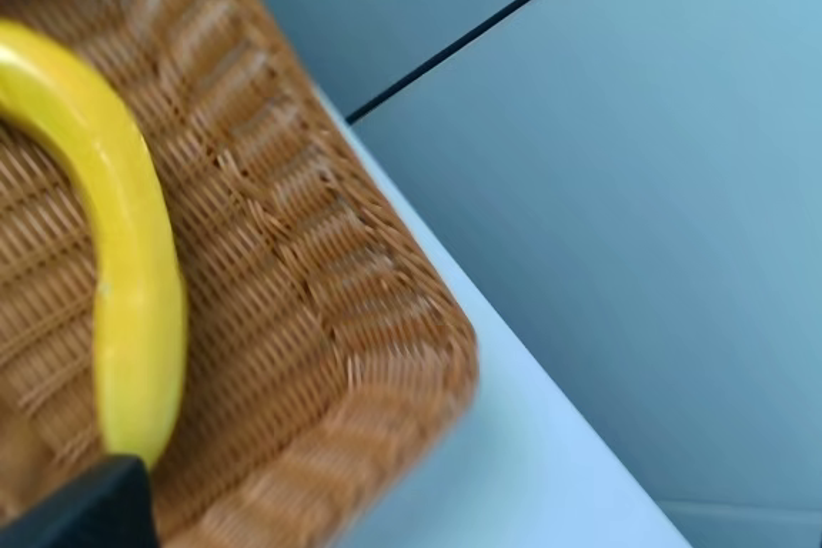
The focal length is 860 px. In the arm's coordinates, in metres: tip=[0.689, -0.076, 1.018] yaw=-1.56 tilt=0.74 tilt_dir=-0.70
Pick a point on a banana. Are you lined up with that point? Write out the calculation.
Banana: pixel (137, 257)
Going straight down, the gripper lands at: (125, 427)
Error right in the picture ~ 0.000 m
Error up in the picture ~ 0.067 m
Picture right, in the arm's axes = (cos(yaw), sin(yaw)) = (cos(-1.56), sin(-1.56)) = (0.011, -1.000)
Picture up, in the arm's axes = (-sin(yaw), cos(yaw)) = (1.000, 0.011)
Move = error right * picture right + error up * picture up = 0.000 * (0.011, -1.000) + 0.067 * (1.000, 0.011) = (0.067, 0.001) m
Target = tip + move = (0.689, -0.076) + (0.067, 0.001) = (0.756, -0.075) m
Length of the move = sqrt(0.067**2 + 0.001**2) = 0.067 m
Lined up (within 0.02 m)? 0.067 >= 0.02, so no
